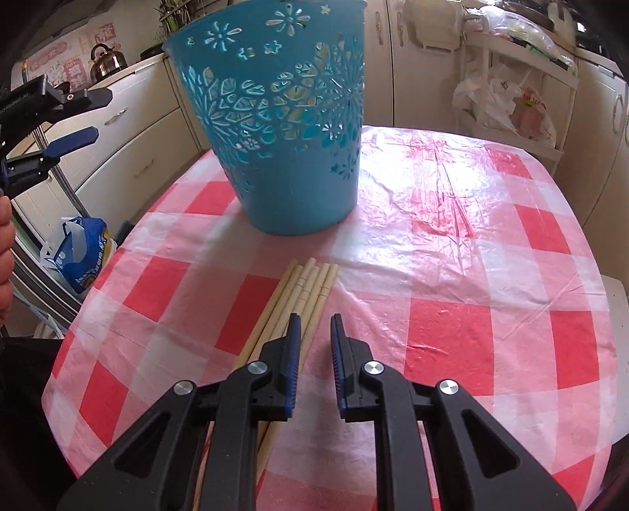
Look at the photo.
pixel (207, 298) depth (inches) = 6
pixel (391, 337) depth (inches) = 5
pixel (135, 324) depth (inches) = 6
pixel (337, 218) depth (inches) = 7
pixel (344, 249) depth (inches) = 7
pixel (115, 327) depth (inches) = 6
